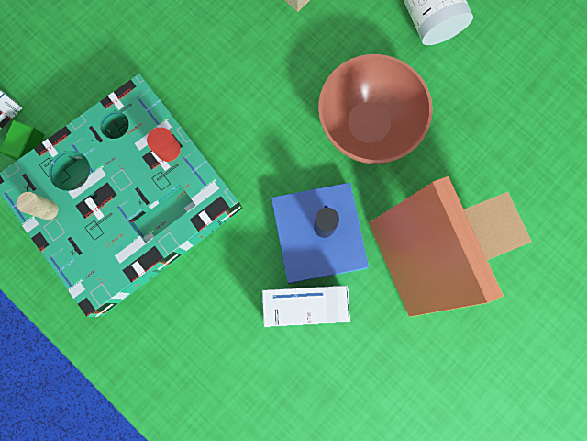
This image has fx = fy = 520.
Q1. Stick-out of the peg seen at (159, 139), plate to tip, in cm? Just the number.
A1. 3.8

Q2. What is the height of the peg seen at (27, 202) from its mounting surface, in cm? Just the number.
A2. 4.9

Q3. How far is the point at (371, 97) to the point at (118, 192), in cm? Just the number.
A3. 34.1

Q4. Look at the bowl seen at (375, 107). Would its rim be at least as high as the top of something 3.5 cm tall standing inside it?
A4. Yes.

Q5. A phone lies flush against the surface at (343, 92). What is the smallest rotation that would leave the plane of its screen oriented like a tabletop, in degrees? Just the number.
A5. 47

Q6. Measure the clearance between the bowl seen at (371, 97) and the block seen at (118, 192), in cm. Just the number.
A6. 13.1

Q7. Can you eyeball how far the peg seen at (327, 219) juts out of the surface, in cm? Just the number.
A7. 6.0

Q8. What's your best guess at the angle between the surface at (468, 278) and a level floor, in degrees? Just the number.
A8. 73

